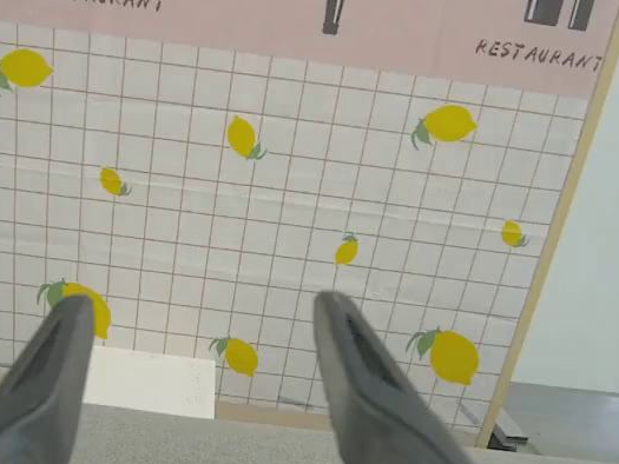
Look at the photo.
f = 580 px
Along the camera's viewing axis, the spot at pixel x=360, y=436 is 10.8 centimetres out.
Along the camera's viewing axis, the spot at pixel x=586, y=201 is 113.4 centimetres out.
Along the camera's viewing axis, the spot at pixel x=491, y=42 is 85.8 centimetres out.
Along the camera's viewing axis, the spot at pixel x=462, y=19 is 84.3 centimetres out.
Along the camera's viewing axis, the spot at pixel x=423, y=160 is 88.4 centimetres out.
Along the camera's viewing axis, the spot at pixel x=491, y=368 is 99.0 centimetres out.
